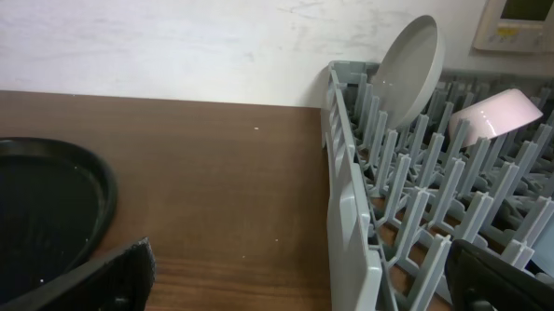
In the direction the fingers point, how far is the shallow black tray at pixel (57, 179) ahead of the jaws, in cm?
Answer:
About 24.8 cm
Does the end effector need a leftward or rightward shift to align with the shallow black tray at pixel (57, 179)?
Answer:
Left
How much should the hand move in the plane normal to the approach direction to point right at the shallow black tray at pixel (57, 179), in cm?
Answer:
30.0 cm left / 12.7 cm down
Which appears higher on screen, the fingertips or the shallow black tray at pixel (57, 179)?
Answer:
The shallow black tray at pixel (57, 179)
